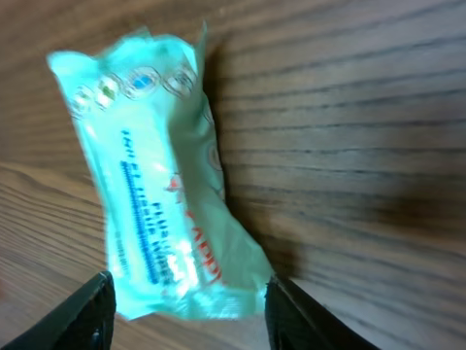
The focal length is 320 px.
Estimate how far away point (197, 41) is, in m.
0.142
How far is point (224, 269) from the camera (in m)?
0.120
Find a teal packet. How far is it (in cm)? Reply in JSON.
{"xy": [189, 267], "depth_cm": 11.8}
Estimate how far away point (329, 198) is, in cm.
12.2
